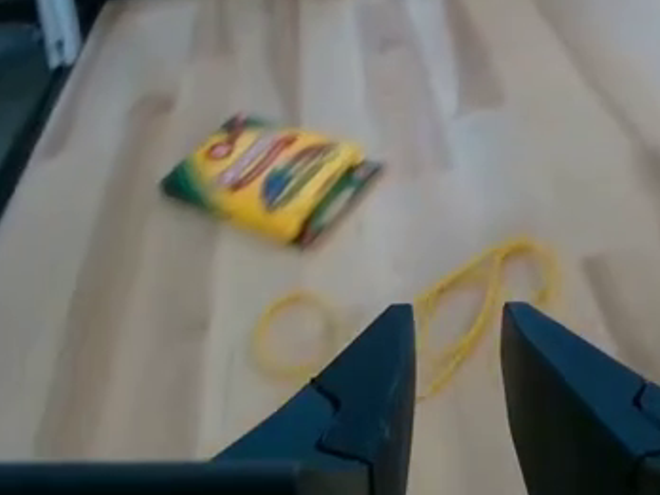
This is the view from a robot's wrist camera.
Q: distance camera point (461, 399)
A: 0.247 m
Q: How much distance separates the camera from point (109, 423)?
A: 0.282 m
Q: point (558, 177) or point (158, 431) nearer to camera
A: Point (158, 431)
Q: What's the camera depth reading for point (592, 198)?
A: 0.300 m
